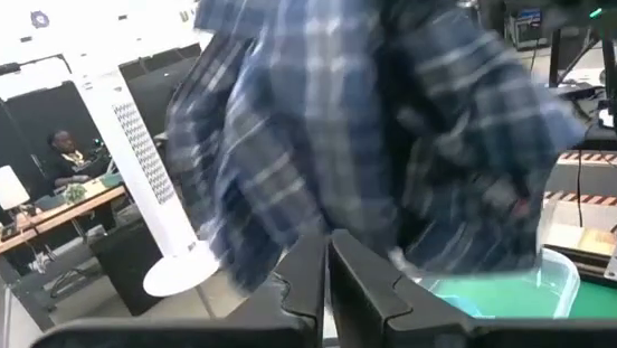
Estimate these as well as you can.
Q: Is it the spot at pixel x=401, y=285 or the spot at pixel x=84, y=148 that's farther from the camera?
A: When the spot at pixel x=401, y=285 and the spot at pixel x=84, y=148 are compared by camera distance, the farther is the spot at pixel x=84, y=148.
Q: Is the spot at pixel x=174, y=287 in front of the spot at pixel x=120, y=216, as seen from the camera?
A: yes
Q: Which one's nearer, the spot at pixel x=594, y=288 or the spot at pixel x=83, y=235?
A: For the spot at pixel x=594, y=288 versus the spot at pixel x=83, y=235, closer to the camera is the spot at pixel x=594, y=288.
Q: what is distance between the spot at pixel x=84, y=148 and the spot at pixel x=594, y=288
A: Measured in 3D, the distance from the spot at pixel x=84, y=148 to the spot at pixel x=594, y=288 is 3.95 metres.
Q: What is the true 3D distance from the spot at pixel x=174, y=287 to the spot at pixel x=607, y=304?
A: The distance from the spot at pixel x=174, y=287 to the spot at pixel x=607, y=304 is 1.43 metres.
Q: So how far away from us is the spot at pixel x=607, y=304 in this picture?
A: The spot at pixel x=607, y=304 lies at roughly 0.69 metres from the camera.
Q: Please estimate how far the spot at pixel x=120, y=216 lies from the spot at pixel x=83, y=235.
A: The spot at pixel x=120, y=216 and the spot at pixel x=83, y=235 are 0.38 metres apart.
